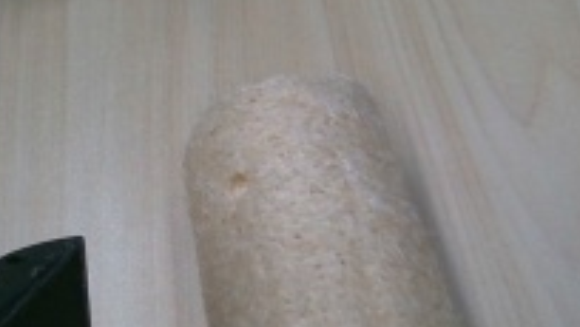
I'd like the distance from the camera to the spot at pixel [322, 52]. In millimeters, please. Just the number. 190
What is the Euclidean distance between the spot at pixel [311, 58] and the spot at pixel [498, 280], in millimeters? Just the number. 84
What depth does the camera see the spot at pixel [498, 280] at, in millimeters? Just the number. 151
Please verify whether the lens is less than 100 millimeters from the spot at pixel [9, 223]. Nope.
quick q: the spot at pixel [311, 58] under 100 millimeters from the cam? Nope.
distance from camera to the spot at pixel [487, 226], in millimeters? Just the number. 158
Can you tell how far the spot at pixel [129, 314] is from the camera, in millimeters? Just the number. 154
How far does the spot at pixel [467, 274] sit from the spot at pixel [322, 52], in millimeters? Just the number. 79
